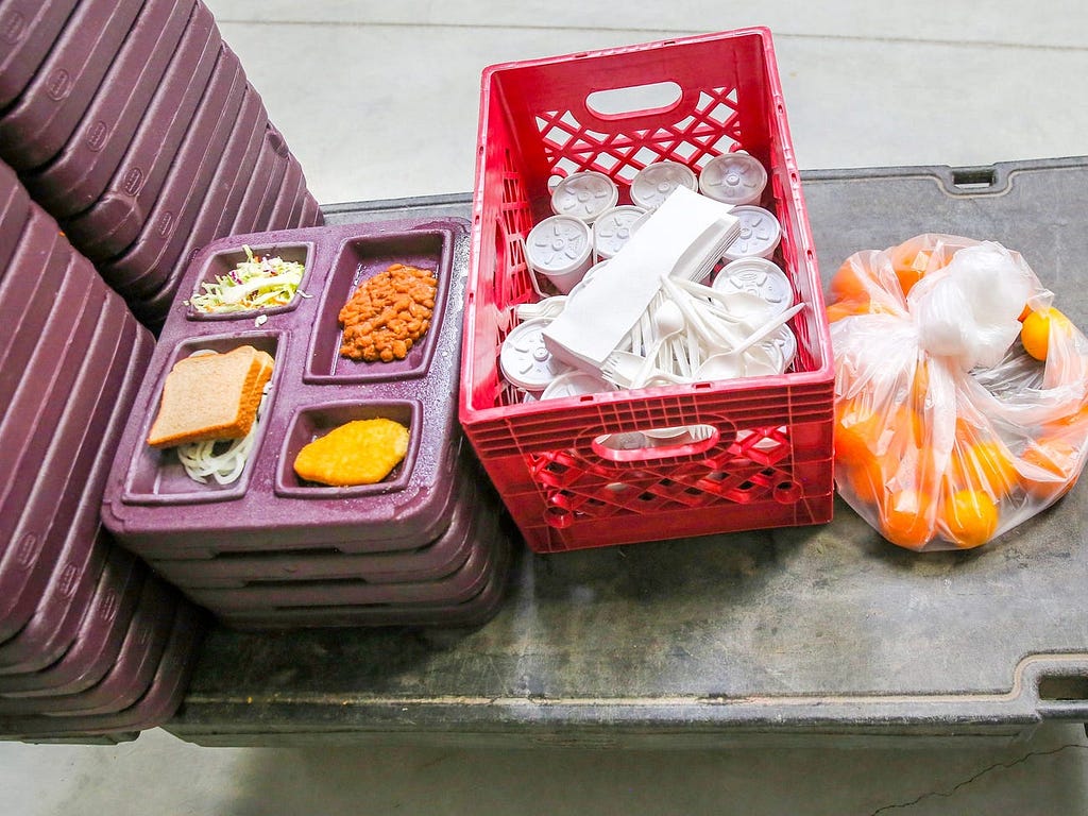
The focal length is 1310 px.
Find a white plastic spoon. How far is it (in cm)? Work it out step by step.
Position in the image: (736, 355)
Opposite edges: (698, 378), (803, 304)
Apparent span = √((803 − 698)² + (378 − 304)²) = 128 px
True span ≈ 11.4 cm
Depth = focal length × true span / apparent span = 1310 × 11.4 / 128 = 116.7 cm
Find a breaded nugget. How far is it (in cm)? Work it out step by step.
Position in the image: (354, 453)
Opposite edges: (295, 470), (407, 438)
Apparent span = √((407 − 295)² + (470 − 438)²) = 116 px
True span ≈ 10.1 cm
Depth = focal length × true span / apparent span = 1310 × 10.1 / 116 = 114.1 cm
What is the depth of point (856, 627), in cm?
117.7
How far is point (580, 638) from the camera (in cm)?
121.6
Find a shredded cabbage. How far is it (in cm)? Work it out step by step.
Position in the image: (252, 285)
Opposite edges: (186, 303), (305, 270)
Apparent span = √((305 − 186)² + (303 − 270)²) = 123 px
True span ≈ 12.0 cm
Depth = focal length × true span / apparent span = 1310 × 12.0 / 123 = 127.8 cm
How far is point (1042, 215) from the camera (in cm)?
140.0
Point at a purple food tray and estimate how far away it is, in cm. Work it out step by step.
Position in the image: (306, 408)
Opposite edges: (159, 558), (465, 232)
Apparent span = √((465 − 159)² + (558 − 232)²) = 447 px
True span ≈ 39.7 cm
Depth = focal length × true span / apparent span = 1310 × 39.7 / 447 = 116.3 cm
